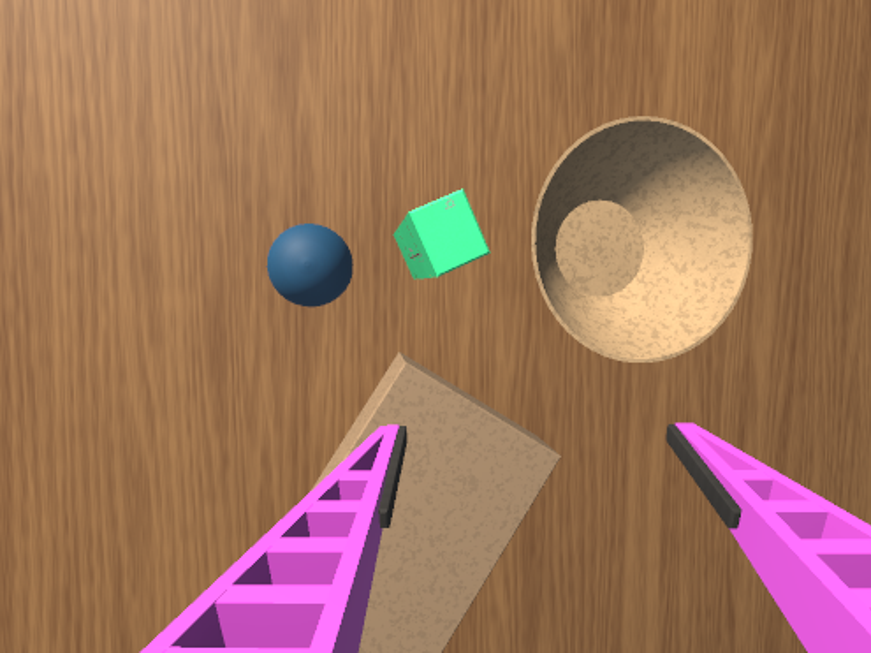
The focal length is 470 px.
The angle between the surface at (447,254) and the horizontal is 0°.
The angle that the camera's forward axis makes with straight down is 10°.
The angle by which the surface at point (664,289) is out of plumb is 37°.
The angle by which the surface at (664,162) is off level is 57°.
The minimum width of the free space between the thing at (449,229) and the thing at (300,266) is 22 mm.
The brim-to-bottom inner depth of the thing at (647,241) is 39 mm.
